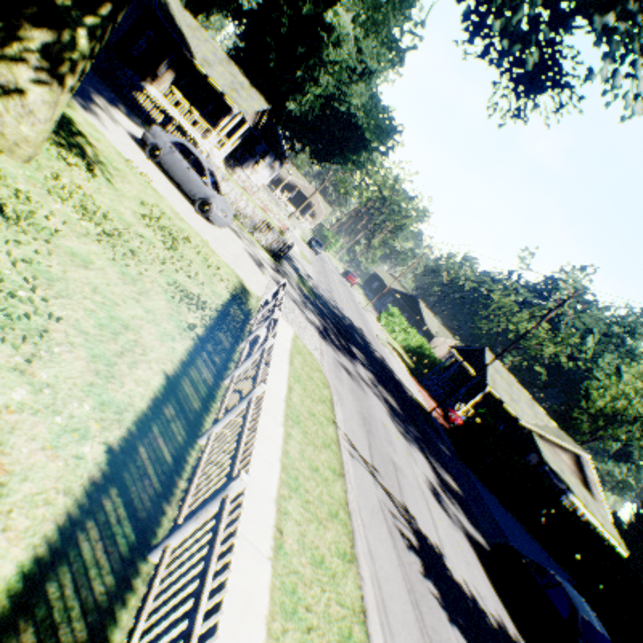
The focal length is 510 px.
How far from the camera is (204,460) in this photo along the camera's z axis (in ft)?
22.0

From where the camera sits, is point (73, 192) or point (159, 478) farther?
point (73, 192)

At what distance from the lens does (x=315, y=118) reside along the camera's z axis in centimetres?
4699

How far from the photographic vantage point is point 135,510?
5419 millimetres

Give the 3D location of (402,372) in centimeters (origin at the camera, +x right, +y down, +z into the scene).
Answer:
(640, 402, 4247)

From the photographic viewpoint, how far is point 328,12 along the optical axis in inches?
1488

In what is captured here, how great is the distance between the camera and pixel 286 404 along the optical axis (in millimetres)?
11842

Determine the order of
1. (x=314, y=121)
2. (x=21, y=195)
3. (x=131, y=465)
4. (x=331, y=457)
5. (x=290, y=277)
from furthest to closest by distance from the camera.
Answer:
1. (x=314, y=121)
2. (x=290, y=277)
3. (x=331, y=457)
4. (x=21, y=195)
5. (x=131, y=465)

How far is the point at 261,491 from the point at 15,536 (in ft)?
13.7

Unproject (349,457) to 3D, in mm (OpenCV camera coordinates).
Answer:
(662, 3438, 13362)

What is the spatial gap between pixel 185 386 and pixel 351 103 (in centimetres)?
4035

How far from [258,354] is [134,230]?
4.93 meters

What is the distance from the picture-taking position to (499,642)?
1249 centimetres

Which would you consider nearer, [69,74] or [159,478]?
[159,478]

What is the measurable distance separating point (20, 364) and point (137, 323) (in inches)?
125

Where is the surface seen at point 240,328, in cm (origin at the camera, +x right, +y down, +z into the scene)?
(-220, 17, 1355)

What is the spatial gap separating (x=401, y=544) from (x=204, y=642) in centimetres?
931

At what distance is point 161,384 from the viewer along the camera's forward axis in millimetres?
7816

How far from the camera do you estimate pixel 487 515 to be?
2446 cm

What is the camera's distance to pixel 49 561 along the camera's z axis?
414 centimetres

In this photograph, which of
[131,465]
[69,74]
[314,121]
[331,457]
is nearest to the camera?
[131,465]

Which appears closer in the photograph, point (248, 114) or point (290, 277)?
point (290, 277)

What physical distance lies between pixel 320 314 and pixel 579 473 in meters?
32.2
